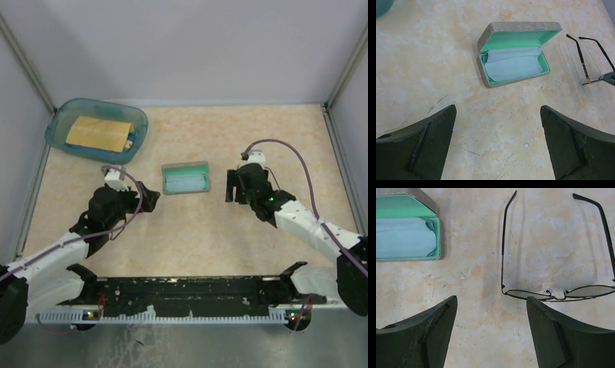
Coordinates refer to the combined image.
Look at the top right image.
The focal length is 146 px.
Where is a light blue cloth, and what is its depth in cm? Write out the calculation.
Location: (513, 64)
Edge pixels: (511, 48), (514, 79)
Apparent span = sqrt((514 - 511)**2 + (79 - 48)**2) = 31 px
Physical span ~ 6.2 cm
Distance from the camera = focal length * physical span / apparent span = 146 * 6.2 / 31 = 29.2 cm
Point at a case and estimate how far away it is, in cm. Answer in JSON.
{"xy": [517, 30], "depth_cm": 22.5}
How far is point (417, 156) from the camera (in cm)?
8.0
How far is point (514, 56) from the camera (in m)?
0.302
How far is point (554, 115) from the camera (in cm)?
11.3
